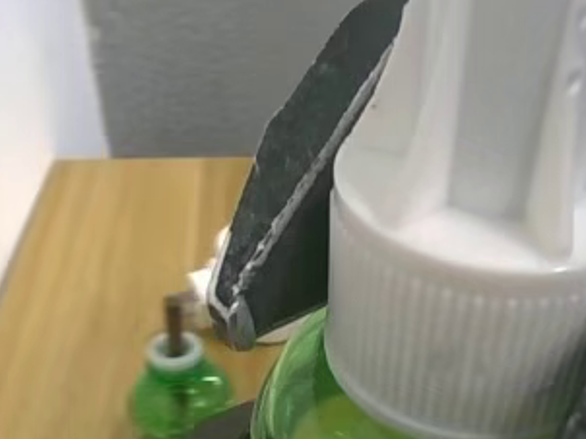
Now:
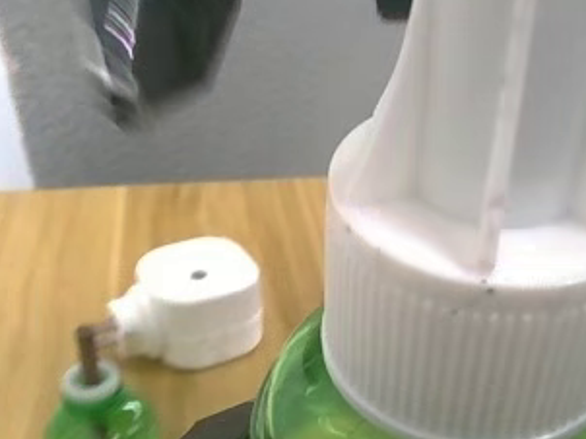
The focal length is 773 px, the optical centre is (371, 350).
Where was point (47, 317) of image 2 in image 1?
[126, 285]
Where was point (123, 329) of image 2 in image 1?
[203, 300]
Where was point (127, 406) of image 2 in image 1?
[207, 377]
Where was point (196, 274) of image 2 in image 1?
hidden
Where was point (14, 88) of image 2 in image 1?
[94, 57]
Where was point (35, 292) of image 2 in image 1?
[115, 260]
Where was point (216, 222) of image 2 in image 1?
hidden
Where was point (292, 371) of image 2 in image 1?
on the gripper
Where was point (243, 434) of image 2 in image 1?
on the gripper
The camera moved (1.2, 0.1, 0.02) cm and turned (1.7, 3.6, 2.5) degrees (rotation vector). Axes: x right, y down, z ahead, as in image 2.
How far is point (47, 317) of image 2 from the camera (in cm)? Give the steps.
Match in image 1: (126, 285)
Lens distortion: small
Corrected for the turn = (126, 285) rotated by (-1.7, -3.6, -2.5) degrees = (70, 319)
Disparity in x = 70 - 47 = 23 px
Pixels from centre = 70 - 371 = -301 px
Depth = (focal length * move right - pixels from centre * move ahead) / disparity = (773 * 1.2 - (-301) * 0.02) / 23 = (927.6 - (-6.02)) / 23 = 933.62 / 23 = 40.6 cm
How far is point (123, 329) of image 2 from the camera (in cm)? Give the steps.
Match in image 1: (203, 300)
Lens distortion: small
Corrected for the turn = (203, 300) rotated by (-1.7, -3.6, -2.5) degrees = (150, 331)
Disparity in x = 150 - 123 = 27 px
Pixels from centre = 150 - 371 = -221 px
Depth = (focal length * move right - pixels from centre * move ahead) / disparity = (773 * 1.2 - (-221) * 0.02) / 27 = (927.6 - (-4.42)) / 27 = 932.02 / 27 = 34.5 cm
